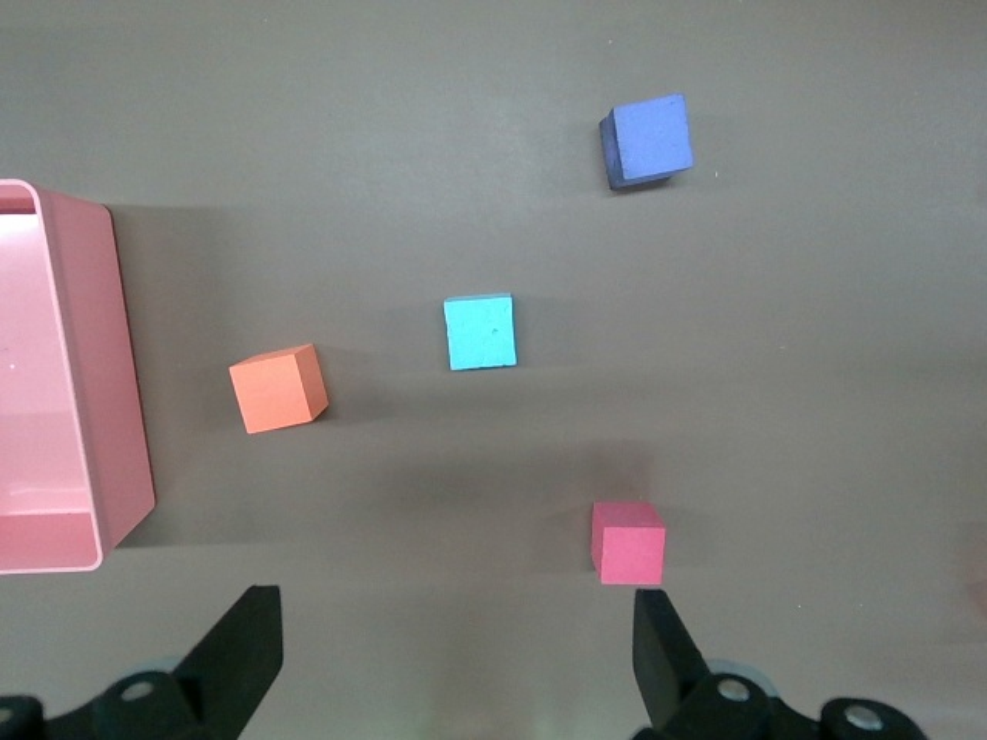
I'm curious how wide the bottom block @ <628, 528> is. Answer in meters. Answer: 0.066 meters
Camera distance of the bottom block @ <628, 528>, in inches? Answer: 21.9 inches
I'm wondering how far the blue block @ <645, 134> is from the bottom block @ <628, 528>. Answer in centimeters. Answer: 34.5 centimeters
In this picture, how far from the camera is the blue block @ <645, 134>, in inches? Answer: 19.0 inches
